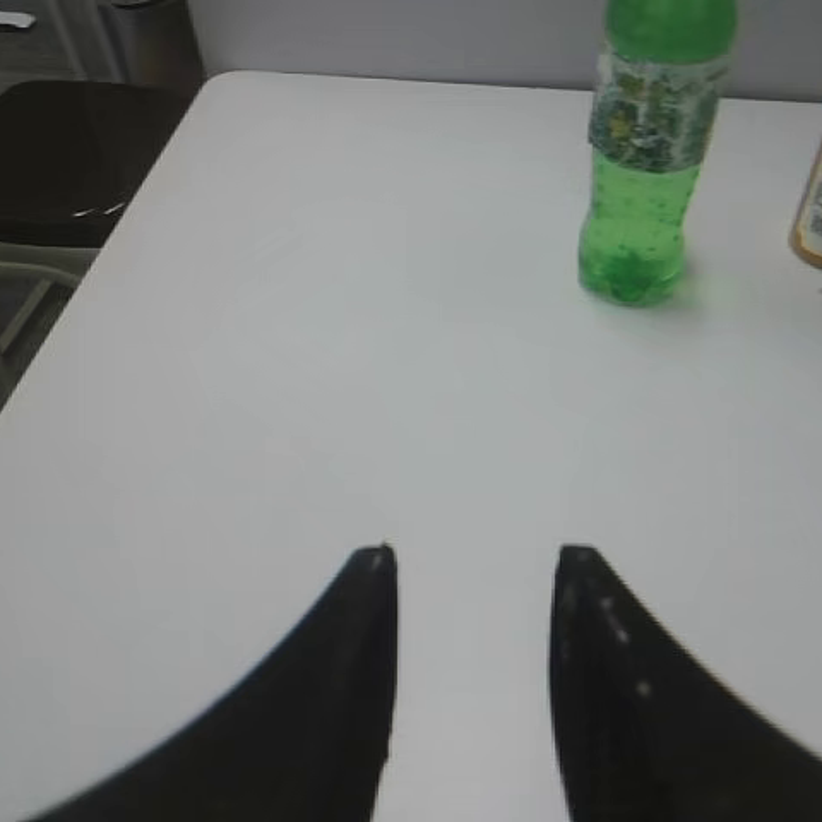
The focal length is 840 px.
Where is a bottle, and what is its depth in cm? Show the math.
Location: (665, 55)
Opposite edges: (591, 139), (703, 155)
Span in the image = √((703 − 591)² + (155 − 139)²) = 113 px
True span ≈ 5.5 cm
Depth = focal length × true span ÷ span in the image = 840 × 5.5 ÷ 113 = 40.9 cm
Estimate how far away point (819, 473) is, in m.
0.405
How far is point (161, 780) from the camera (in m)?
0.065
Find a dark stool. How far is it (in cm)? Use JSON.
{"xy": [29, 187], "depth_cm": 82.5}
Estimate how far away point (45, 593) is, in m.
0.359
